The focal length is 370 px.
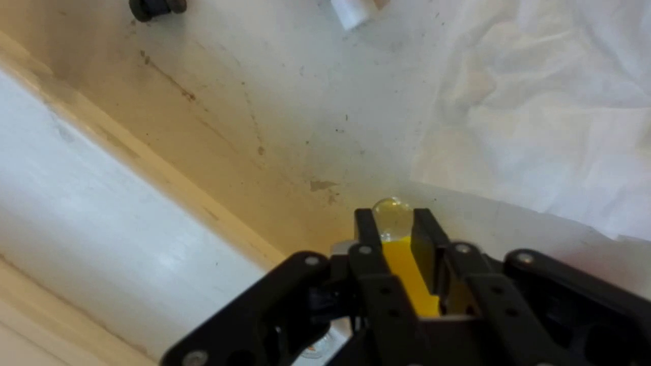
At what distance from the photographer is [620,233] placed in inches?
7.67

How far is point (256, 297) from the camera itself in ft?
0.34

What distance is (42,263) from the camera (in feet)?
0.56

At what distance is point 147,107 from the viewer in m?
0.22

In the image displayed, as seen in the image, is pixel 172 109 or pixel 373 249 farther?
pixel 172 109

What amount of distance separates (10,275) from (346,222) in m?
0.17

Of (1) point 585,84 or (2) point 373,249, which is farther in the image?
(1) point 585,84

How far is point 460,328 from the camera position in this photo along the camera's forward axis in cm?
9.3

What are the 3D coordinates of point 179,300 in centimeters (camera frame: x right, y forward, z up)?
(-6.9, 17.3, -5.3)

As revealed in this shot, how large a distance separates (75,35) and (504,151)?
244mm

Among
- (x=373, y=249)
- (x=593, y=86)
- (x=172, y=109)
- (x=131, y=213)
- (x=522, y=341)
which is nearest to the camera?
(x=522, y=341)

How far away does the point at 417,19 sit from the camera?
19.0 centimetres

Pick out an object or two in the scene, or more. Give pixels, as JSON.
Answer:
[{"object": "small clear glass ball", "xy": [393, 217]}, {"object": "yellow cup", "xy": [406, 274]}]

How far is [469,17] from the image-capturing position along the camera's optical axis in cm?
18.7

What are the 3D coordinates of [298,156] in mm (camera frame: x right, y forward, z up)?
(-18, 219, 17)

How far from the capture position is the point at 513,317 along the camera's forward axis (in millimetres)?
87

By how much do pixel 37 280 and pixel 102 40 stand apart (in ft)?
0.42

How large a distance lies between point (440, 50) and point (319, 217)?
0.382 ft
